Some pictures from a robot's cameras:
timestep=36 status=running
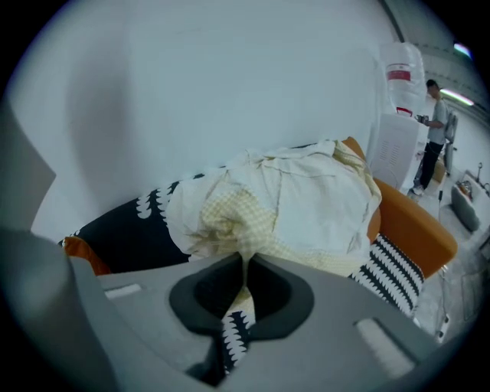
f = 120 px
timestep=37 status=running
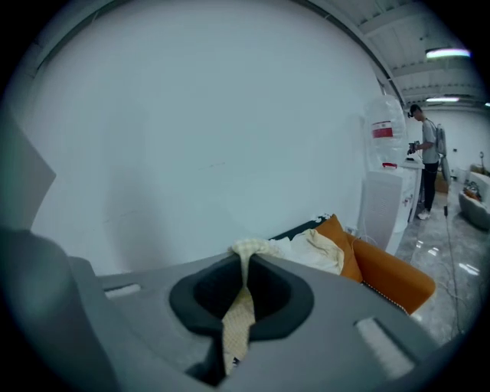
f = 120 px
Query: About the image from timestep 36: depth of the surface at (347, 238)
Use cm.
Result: 17.9 cm.
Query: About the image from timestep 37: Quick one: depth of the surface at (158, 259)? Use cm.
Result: 38.9 cm.
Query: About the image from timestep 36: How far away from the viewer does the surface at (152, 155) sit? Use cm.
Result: 22.9 cm.
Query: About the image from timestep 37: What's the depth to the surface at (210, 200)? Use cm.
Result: 40.9 cm.
